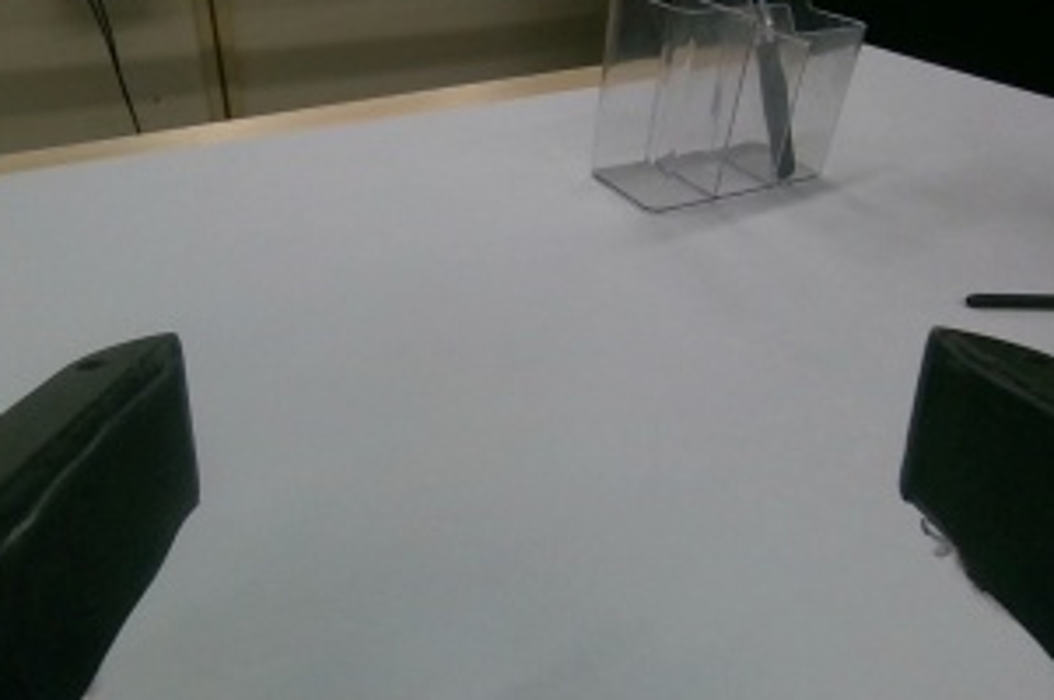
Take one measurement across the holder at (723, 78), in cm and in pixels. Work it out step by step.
True size ≈ 13.1 cm
Opposite edges: (599, 100), (844, 84)
Size in pixels = √((844 − 599)² + (100 − 84)²) = 246 px
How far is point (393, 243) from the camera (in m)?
0.356
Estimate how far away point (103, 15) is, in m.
1.304
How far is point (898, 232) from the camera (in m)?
0.382
